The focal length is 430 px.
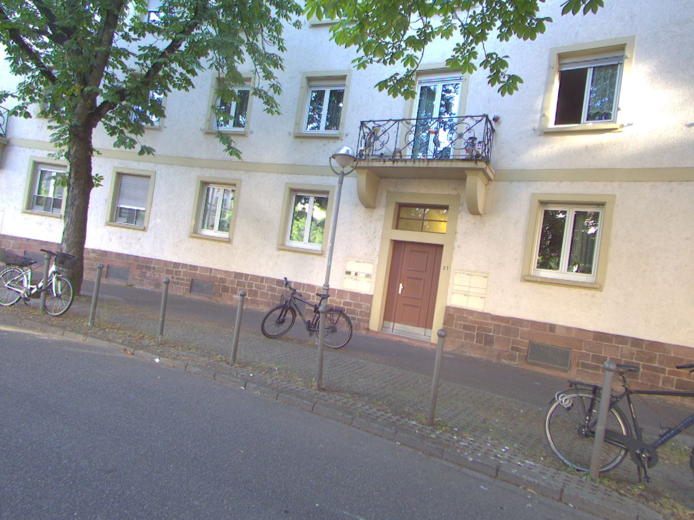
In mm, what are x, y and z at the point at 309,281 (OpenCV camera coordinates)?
(-980, 549, 11328)

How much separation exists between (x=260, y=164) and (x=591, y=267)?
8.70 meters

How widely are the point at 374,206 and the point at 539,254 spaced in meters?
3.97

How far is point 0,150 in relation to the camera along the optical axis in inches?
554

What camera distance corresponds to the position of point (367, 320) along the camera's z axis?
34.5ft

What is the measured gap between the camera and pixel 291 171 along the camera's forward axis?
11825 mm

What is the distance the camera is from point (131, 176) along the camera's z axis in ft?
44.8

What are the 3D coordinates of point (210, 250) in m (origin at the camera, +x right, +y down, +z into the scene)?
(-3.98, -0.27, 12.56)

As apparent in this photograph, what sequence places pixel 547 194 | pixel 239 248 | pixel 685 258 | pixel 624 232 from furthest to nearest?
1. pixel 239 248
2. pixel 547 194
3. pixel 624 232
4. pixel 685 258

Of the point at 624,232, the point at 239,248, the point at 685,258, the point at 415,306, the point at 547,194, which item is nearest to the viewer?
the point at 685,258

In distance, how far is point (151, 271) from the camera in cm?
1301

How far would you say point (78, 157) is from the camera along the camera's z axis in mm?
9222

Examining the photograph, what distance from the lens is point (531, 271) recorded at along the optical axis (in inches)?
349

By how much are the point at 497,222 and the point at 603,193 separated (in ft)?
6.70

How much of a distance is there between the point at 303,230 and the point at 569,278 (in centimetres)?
687

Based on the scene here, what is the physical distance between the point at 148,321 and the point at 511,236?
761 centimetres

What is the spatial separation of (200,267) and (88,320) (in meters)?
4.91

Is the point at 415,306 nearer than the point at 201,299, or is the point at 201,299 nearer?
the point at 415,306

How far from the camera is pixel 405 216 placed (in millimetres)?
11244

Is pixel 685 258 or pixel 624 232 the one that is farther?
pixel 624 232

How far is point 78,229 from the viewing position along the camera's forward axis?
9695 mm

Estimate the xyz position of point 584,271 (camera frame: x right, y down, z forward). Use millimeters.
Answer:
(4837, 220, 8652)
